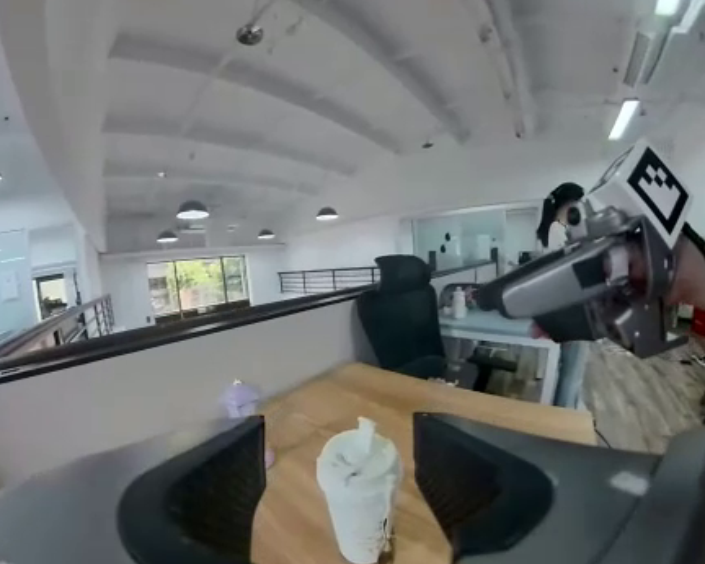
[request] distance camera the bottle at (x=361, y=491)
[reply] Depth: 0.18 m.
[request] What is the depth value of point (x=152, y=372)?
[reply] The depth is 0.45 m.
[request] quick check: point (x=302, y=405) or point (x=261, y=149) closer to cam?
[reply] I'd say point (x=302, y=405).
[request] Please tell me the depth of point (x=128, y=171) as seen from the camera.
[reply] I'd say 3.29 m.
